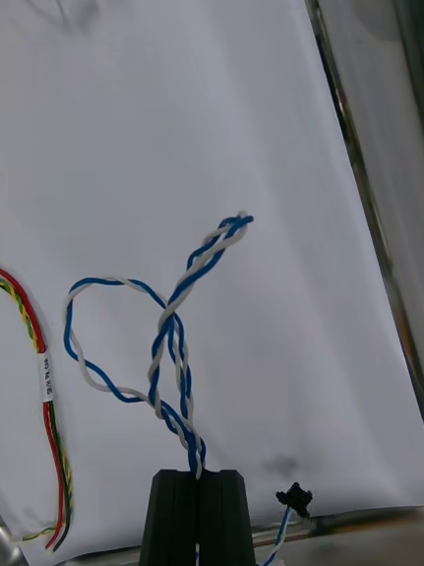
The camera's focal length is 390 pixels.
Checking point <9, 354> against point <269, 242>, the farther from the camera turns out to be point <9, 354>.
In camera coordinates, point <266, 226> has a depth of 5 inches.
The estimated distance from point <311, 536> to point <269, 242> is 5 inches.
Relative to the camera, point <267, 234> sits at a depth of 5 inches.
The camera is separated from point <363, 550> by 6 inches.
In this image, the depth of point <54, 183> is roughly 5 inches.
In this image, the depth of point <311, 536> is roughly 7 inches.
